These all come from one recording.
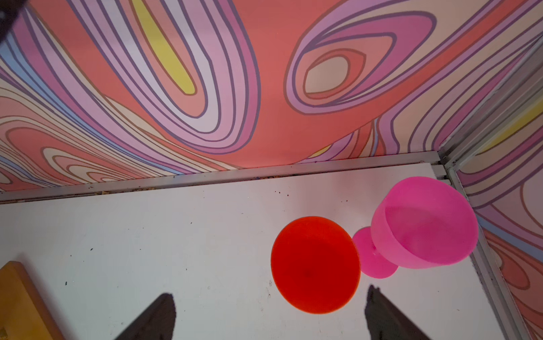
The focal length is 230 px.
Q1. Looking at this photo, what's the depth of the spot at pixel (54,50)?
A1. 26.5 centimetres

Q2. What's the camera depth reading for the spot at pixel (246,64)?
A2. 29.2 centimetres

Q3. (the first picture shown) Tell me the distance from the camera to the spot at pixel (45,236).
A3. 43.0 centimetres

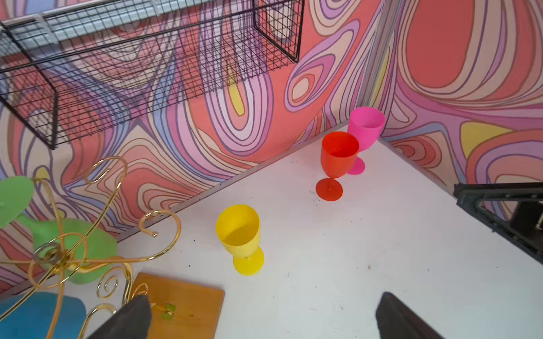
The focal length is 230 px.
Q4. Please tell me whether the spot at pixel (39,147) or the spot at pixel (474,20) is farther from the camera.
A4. The spot at pixel (474,20)

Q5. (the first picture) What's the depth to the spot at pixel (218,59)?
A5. 28.5 centimetres

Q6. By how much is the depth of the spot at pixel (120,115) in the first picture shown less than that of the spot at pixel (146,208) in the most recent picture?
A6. 27.3 centimetres

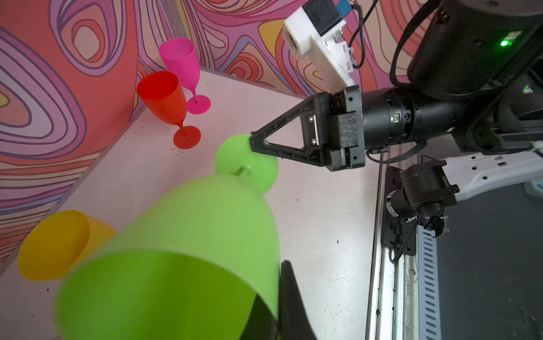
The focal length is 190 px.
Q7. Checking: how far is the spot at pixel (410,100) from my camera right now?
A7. 17.9 centimetres

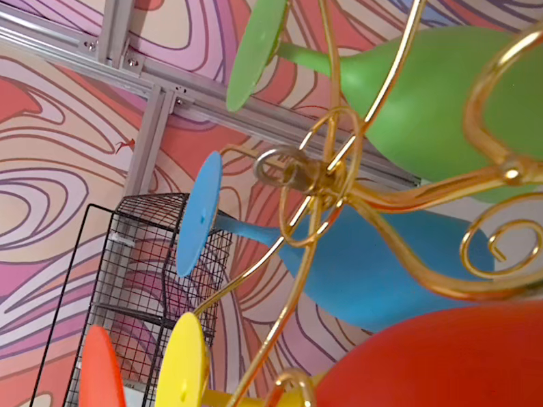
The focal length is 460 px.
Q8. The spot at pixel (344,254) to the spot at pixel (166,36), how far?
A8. 42.2 centimetres

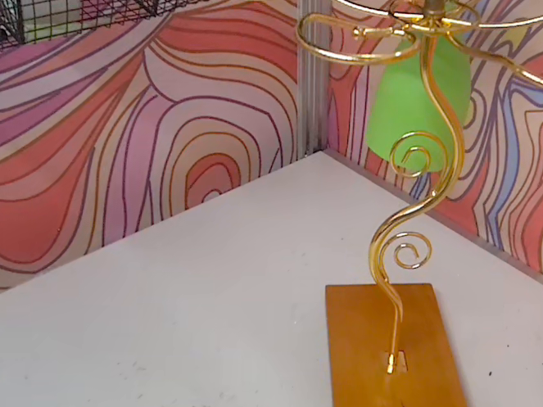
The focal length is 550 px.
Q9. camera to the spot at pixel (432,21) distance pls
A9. 33.5 centimetres

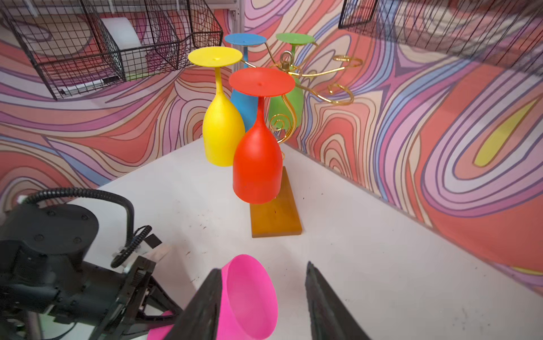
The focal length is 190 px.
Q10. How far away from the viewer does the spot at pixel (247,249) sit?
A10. 43.1 centimetres

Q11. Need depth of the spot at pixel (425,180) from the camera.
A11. 49.5 centimetres

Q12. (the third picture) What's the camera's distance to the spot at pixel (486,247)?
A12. 42.4 centimetres

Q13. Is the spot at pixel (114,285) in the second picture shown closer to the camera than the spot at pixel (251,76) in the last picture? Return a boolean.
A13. False

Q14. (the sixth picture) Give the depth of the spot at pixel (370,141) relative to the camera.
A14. 55.0 centimetres

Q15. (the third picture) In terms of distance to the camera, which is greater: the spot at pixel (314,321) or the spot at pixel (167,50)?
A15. The spot at pixel (167,50)

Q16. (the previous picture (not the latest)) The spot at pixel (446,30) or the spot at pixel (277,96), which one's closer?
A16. The spot at pixel (446,30)

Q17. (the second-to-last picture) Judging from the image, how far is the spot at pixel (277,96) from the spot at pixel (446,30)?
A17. 53.7 centimetres

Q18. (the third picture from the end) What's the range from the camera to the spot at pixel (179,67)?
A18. 64.9 centimetres

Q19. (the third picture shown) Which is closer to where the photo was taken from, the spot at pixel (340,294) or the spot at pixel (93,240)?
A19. The spot at pixel (93,240)

